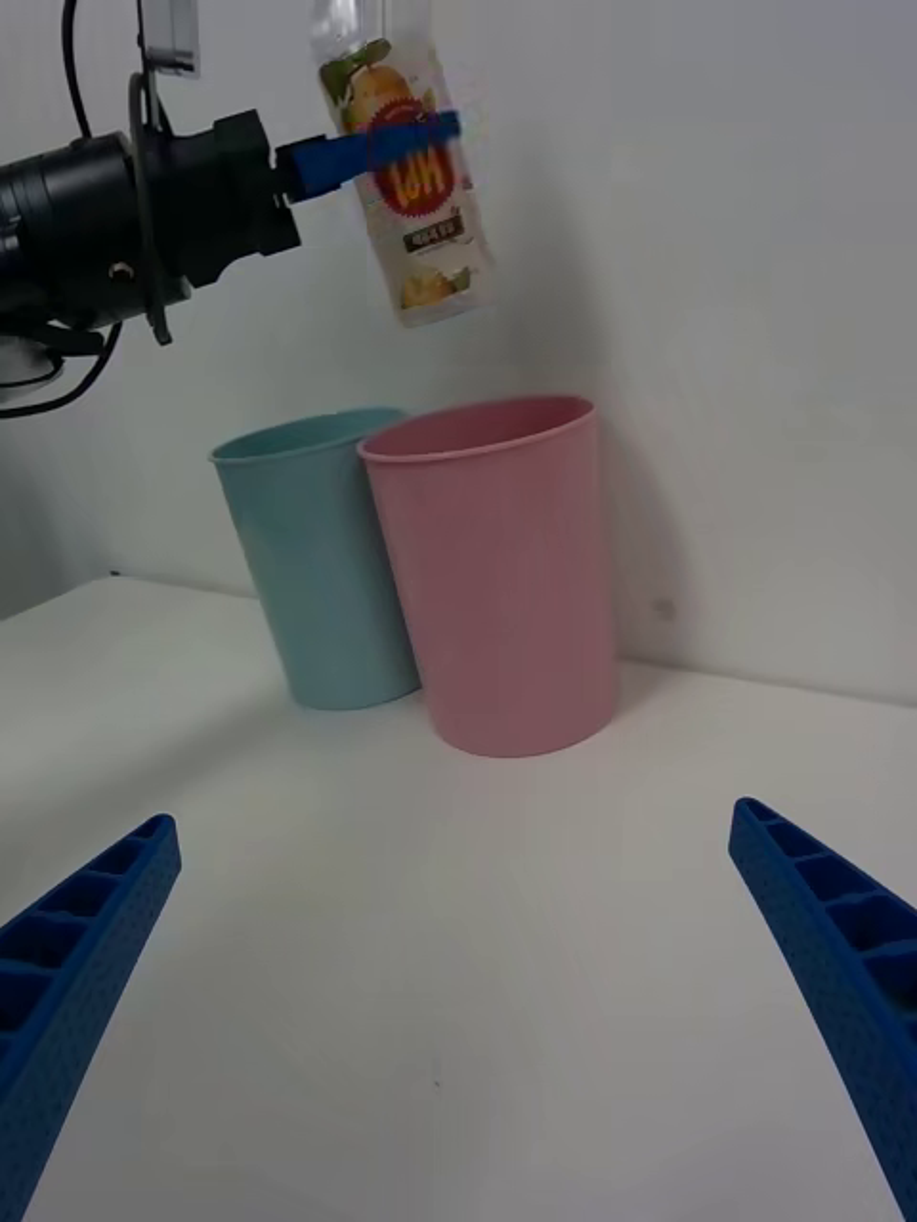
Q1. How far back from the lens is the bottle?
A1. 37.2 cm

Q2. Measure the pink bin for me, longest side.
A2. 26.5 cm

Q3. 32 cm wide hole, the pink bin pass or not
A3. yes

